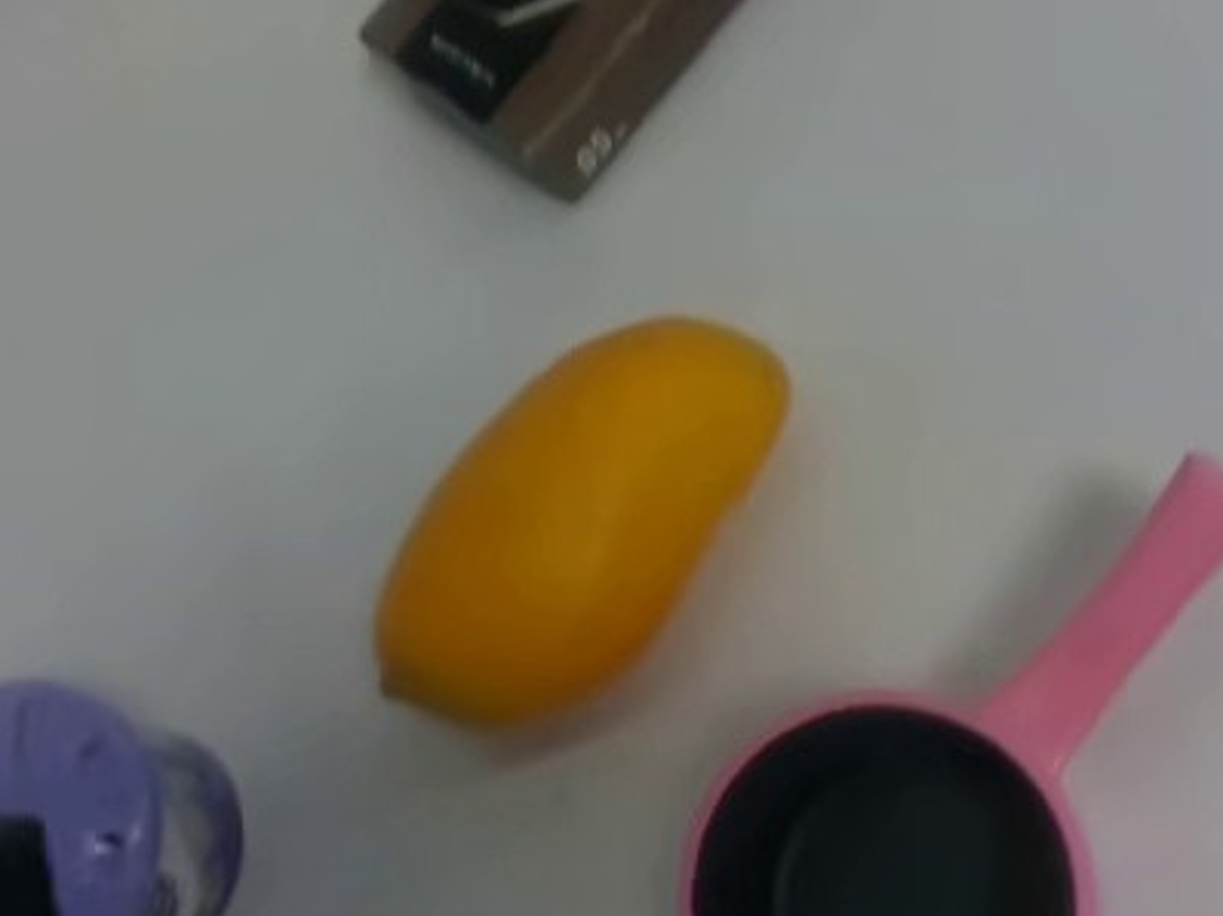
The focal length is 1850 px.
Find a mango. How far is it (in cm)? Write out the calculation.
Pixel: (554, 548)
Edge pixels: (448, 714), (698, 319)
Apparent size = √((698 − 448)² + (714 − 319)²) = 467 px
True size ≈ 10.9 cm
Distance = focal length × true size / apparent size = 1850 × 10.9 / 467 = 43.2 cm
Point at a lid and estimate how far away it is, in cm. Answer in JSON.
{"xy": [47, 754], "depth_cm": 44.0}
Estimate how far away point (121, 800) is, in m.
0.433
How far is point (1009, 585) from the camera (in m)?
0.441
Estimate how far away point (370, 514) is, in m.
0.493
